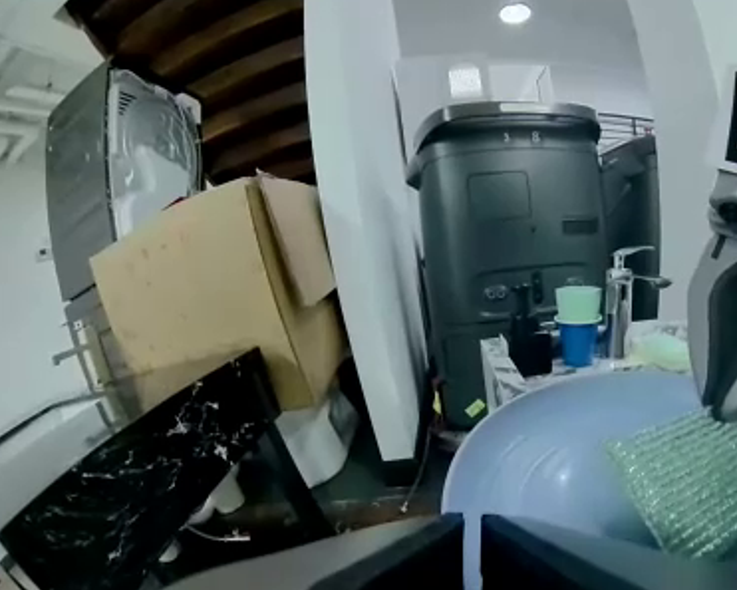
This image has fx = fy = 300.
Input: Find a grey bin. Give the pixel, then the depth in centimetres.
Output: x=501, y=251, 73.8 cm
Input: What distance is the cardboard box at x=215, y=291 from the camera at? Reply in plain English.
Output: About 61.6 cm from the camera.
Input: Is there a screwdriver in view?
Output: No
